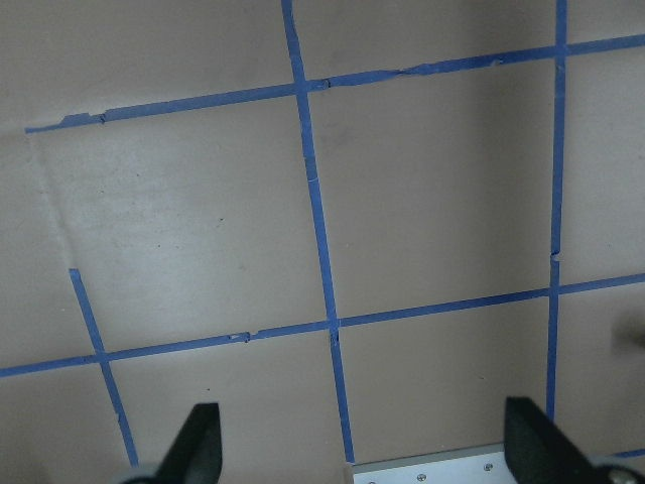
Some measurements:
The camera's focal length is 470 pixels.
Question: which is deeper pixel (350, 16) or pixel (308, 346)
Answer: Pixel (308, 346).

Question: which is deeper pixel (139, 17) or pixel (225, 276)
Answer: Pixel (225, 276).

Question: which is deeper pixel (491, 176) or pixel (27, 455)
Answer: Pixel (27, 455).

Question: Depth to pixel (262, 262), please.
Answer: 471 mm.

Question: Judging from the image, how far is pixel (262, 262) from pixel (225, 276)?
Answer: 41 mm.

